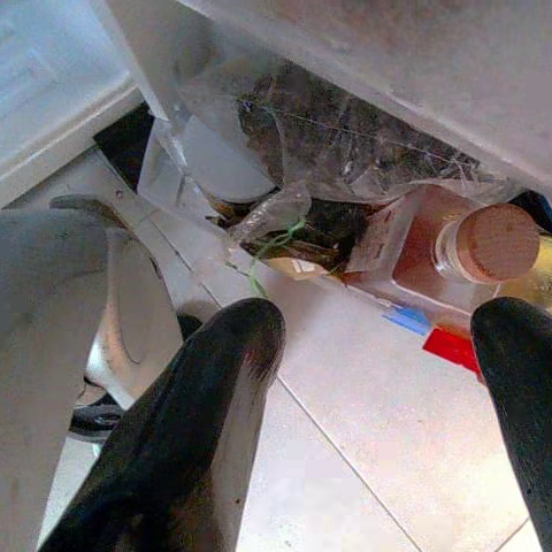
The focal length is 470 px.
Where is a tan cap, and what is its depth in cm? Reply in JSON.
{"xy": [498, 236], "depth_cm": 18.9}
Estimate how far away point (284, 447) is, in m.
0.62
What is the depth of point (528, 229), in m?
0.19
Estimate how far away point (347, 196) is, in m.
0.27
